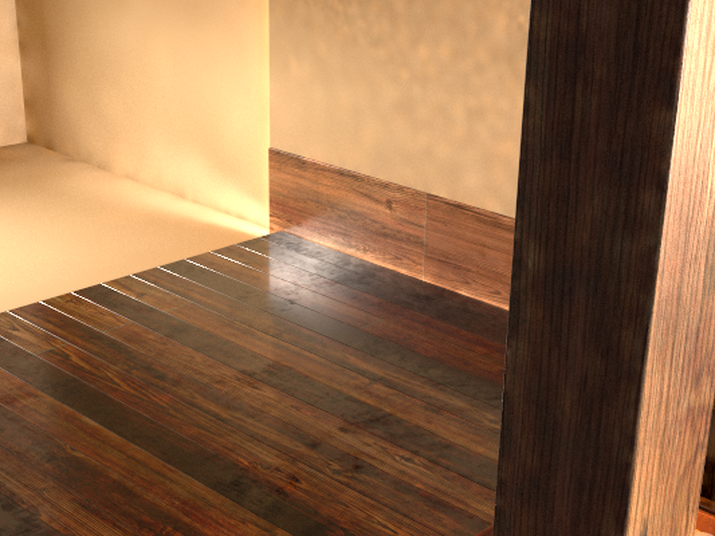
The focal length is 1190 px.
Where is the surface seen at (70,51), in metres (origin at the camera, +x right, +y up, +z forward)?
(-1.28, 0.97, 5.42)

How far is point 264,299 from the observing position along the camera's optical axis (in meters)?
3.97

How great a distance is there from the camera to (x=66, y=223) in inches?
188

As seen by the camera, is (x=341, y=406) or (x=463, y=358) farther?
(x=463, y=358)

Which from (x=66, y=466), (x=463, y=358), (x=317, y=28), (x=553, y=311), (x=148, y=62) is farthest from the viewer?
(x=148, y=62)

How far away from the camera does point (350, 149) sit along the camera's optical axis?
4276mm

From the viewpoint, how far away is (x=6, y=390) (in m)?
3.31

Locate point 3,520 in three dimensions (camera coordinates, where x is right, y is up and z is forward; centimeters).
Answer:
(-79, -57, 271)

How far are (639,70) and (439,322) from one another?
3134mm

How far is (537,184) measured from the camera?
2.51ft

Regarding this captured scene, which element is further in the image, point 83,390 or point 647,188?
point 83,390

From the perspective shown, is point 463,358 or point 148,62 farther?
point 148,62

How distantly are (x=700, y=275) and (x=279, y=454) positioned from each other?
2.32 meters

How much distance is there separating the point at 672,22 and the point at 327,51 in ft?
11.9

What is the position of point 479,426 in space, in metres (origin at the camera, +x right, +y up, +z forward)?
(0.33, -0.42, 3.15)

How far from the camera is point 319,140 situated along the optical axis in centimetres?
438

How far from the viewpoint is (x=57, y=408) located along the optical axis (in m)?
3.22

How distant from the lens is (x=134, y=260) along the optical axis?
14.5 feet

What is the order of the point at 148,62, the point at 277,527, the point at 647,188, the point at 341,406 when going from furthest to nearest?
the point at 148,62 → the point at 341,406 → the point at 277,527 → the point at 647,188

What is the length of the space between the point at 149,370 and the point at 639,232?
2.85m

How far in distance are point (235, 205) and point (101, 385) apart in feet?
5.49

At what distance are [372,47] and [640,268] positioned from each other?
11.3 feet

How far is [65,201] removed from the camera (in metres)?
5.03
